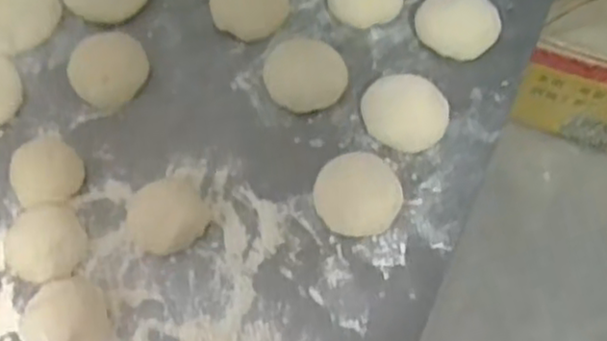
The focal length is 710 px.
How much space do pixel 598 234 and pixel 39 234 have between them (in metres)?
1.206

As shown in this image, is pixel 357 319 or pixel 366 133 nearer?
pixel 357 319

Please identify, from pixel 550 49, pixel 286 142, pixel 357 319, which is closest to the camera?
pixel 357 319

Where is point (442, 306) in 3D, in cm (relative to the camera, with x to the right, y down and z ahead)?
(27.7, 27.1, 143.2)

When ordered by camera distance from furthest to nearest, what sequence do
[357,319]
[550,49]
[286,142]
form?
[550,49] → [286,142] → [357,319]

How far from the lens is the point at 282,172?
580mm

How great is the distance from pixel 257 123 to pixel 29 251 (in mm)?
206

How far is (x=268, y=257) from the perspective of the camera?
541mm

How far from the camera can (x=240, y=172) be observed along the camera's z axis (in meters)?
0.578

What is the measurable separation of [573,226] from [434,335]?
1.179 feet

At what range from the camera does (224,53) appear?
62.8cm

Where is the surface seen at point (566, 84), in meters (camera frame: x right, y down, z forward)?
(0.501, -0.165, 1.367)

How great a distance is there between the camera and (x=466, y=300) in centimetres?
143.2

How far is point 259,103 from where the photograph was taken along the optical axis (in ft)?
1.992

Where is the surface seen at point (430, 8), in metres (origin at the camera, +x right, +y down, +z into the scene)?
(0.110, -0.141, 0.616)

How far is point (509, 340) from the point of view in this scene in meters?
1.397

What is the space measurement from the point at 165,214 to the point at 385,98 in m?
0.198

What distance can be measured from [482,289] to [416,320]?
953mm

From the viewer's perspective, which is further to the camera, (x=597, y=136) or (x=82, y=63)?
(x=597, y=136)

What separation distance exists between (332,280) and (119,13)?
31.3 cm

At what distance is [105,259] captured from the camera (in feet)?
1.775

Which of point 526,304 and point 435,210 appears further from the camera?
point 526,304

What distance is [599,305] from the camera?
4.561 ft
